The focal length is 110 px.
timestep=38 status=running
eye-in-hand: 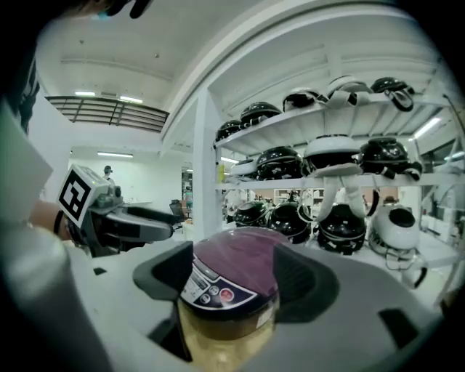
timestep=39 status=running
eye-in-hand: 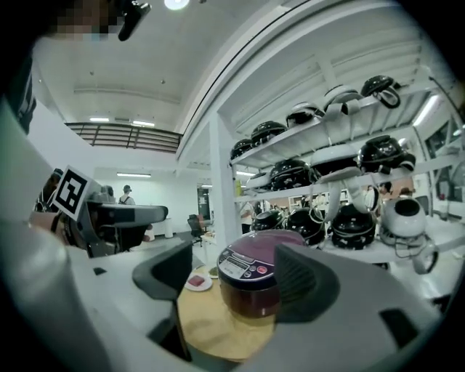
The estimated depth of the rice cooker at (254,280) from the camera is 204 mm.
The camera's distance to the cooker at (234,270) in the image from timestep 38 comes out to 190 mm.
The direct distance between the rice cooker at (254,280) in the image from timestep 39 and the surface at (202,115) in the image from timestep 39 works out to 2166 mm.
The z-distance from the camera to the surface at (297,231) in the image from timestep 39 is 713 mm.
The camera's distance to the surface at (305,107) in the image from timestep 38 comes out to 476 mm.
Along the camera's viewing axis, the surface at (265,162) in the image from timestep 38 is 661 mm out.
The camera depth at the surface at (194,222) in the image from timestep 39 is 3784 mm.
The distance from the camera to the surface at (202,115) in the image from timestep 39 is 1693 mm.
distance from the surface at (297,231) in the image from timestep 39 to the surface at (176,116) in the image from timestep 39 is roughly 6535 mm
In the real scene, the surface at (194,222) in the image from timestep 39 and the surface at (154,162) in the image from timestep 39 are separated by 2458 mm, point to point.
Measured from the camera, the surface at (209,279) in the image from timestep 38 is 164 mm away.
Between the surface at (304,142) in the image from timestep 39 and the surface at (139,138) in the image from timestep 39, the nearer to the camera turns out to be the surface at (304,142) in the image from timestep 39.
